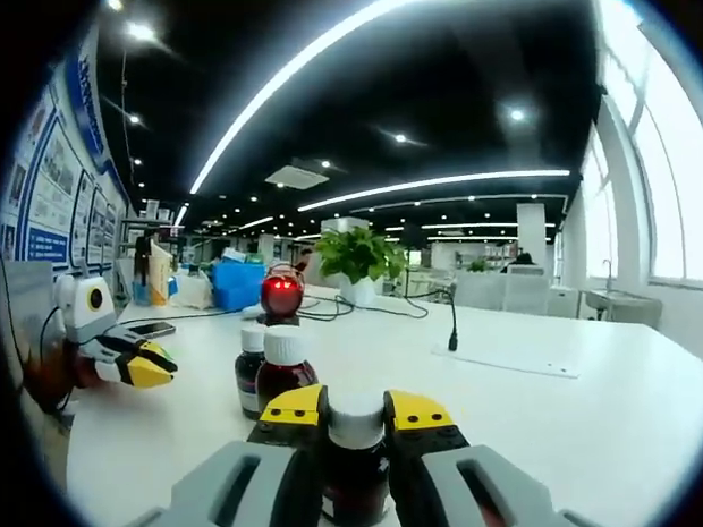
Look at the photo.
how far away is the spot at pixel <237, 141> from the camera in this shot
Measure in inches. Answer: 124 inches
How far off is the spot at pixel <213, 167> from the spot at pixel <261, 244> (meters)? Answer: 2.10 meters
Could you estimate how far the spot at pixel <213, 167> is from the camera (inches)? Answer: 151 inches
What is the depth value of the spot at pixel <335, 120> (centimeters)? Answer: 280 centimeters
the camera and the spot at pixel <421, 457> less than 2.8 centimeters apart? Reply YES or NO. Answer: NO
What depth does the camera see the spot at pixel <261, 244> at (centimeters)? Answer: 525 centimeters
